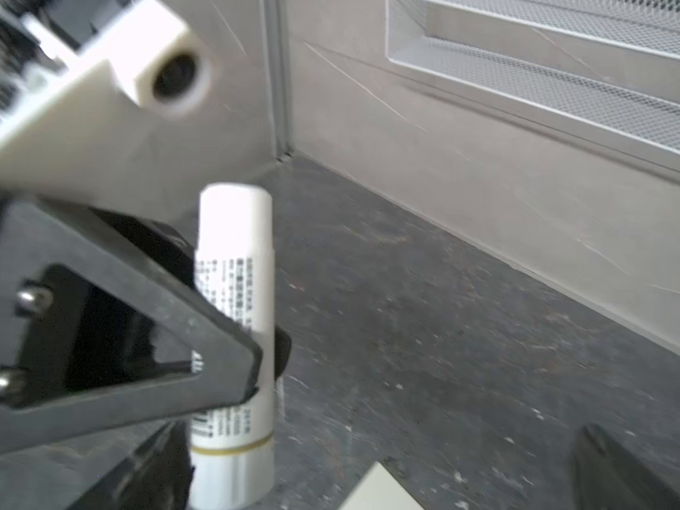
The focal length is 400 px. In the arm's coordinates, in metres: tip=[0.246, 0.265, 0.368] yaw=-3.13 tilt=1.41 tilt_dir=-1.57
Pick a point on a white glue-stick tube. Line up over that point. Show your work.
White glue-stick tube: pixel (232, 432)
Going straight down, the gripper lands: below the image
Error right in the image ~ -0.040 m
Error up in the image ~ 0.010 m
Image right, in the arm's axes = (cos(yaw), sin(yaw)) = (cos(-3.13), sin(-3.13)) = (-1.000, -0.012)
Image up, in the arm's axes = (-sin(yaw), cos(yaw)) = (0.012, -1.000)
Move = error right * image right + error up * image up = -0.040 * (-1.000, -0.012) + 0.010 * (0.012, -1.000) = (0.040, -0.010) m
New position = tip + move = (0.246, 0.265) + (0.040, -0.010) = (0.286, 0.255) m
Distance to move = sqrt(0.040**2 + (-0.010)**2) = 0.041 m
Lined up before the move (within 0.02 m)? 0.041 >= 0.02, so no
